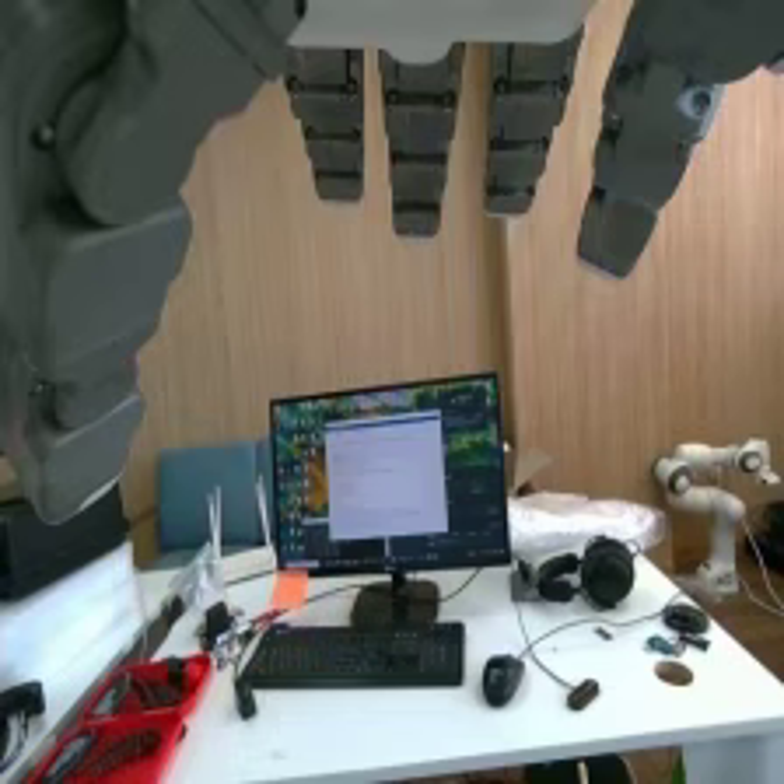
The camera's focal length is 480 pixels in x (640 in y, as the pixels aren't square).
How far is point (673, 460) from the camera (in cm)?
252.6
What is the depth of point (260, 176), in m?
2.826
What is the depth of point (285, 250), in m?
2.846
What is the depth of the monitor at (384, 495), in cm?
111.8
